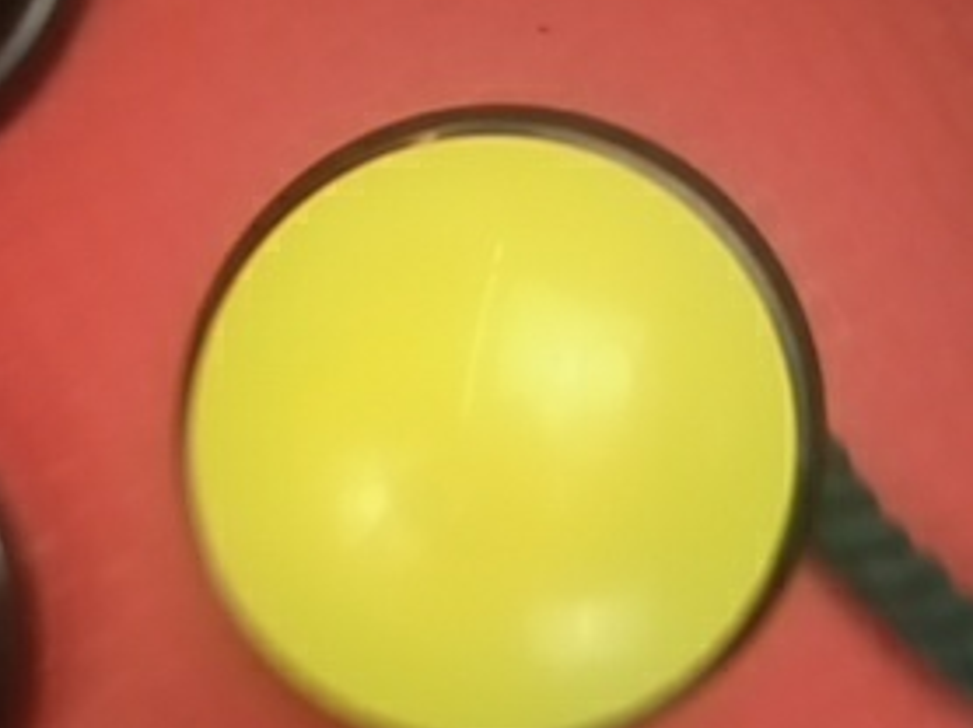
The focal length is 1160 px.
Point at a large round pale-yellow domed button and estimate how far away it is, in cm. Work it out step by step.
Position in the image: (498, 414)
Edge pixels: (194, 376), (799, 492)
Span in pixels = √((799 - 194)² + (492 - 376)²) = 616 px
Actual span ≈ 7.4 cm
Distance = focal length · actual span / span in pixels = 1160 · 7.4 / 616 = 13.9 cm
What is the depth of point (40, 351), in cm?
16.5
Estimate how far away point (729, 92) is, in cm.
17.5
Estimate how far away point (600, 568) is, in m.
0.139
